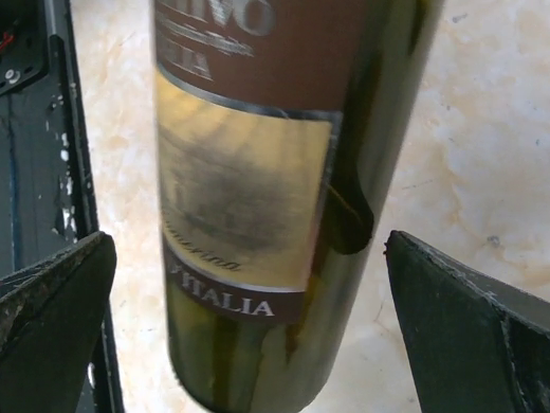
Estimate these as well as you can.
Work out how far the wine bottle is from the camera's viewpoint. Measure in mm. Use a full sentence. The picture puts the wine bottle at a depth of 85 millimeters.
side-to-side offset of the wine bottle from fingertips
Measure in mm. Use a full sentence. Laterally, the wine bottle lies away from the gripper tips by 10 millimeters right.
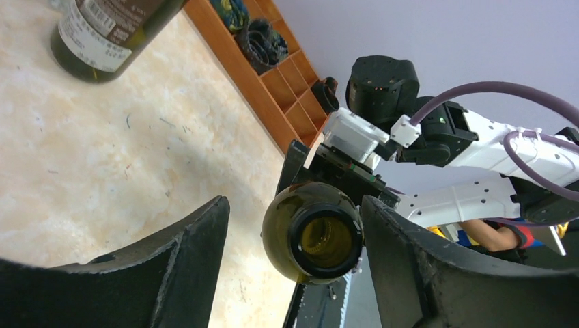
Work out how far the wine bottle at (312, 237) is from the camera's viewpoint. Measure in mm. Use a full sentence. The picture puts the wine bottle at (312, 237) at a depth of 143 millimeters.
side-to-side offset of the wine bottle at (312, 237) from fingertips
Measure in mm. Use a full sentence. Laterally, the wine bottle at (312, 237) lies away from the gripper tips by 9 millimeters right.
